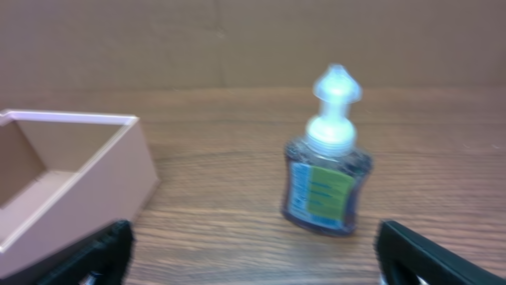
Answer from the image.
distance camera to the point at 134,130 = 29.7 centimeters
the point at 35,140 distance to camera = 35.4 centimeters
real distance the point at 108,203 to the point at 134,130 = 8.5 centimeters
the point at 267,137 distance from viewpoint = 44.2 centimeters
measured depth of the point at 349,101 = 20.9 centimeters
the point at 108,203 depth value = 26.0 centimeters
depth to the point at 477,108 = 48.9 centimeters
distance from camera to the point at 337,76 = 20.8 centimeters
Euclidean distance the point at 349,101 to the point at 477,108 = 45.4 centimeters
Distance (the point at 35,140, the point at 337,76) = 40.0 centimeters
